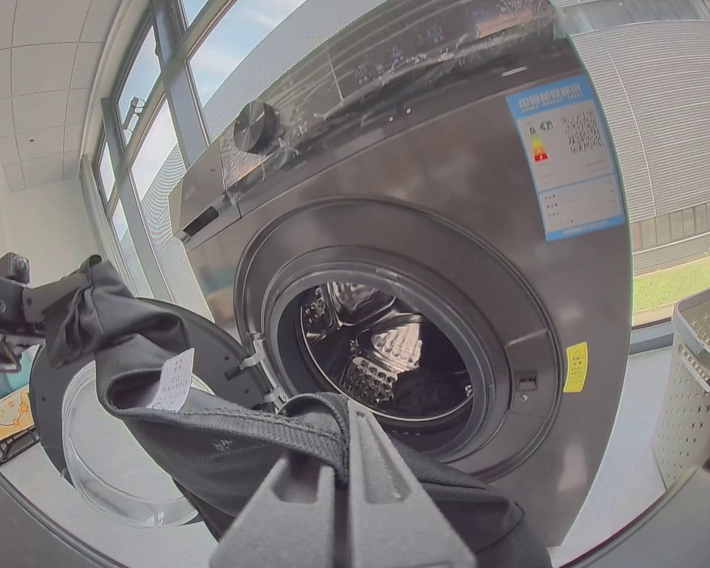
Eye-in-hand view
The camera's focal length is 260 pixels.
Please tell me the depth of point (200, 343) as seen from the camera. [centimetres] 36 cm
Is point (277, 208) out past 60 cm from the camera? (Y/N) N
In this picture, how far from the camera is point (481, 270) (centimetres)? 21 cm
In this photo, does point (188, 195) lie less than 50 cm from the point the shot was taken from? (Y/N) Y
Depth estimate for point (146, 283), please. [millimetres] 2196 mm
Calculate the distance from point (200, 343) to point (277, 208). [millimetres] 250 mm
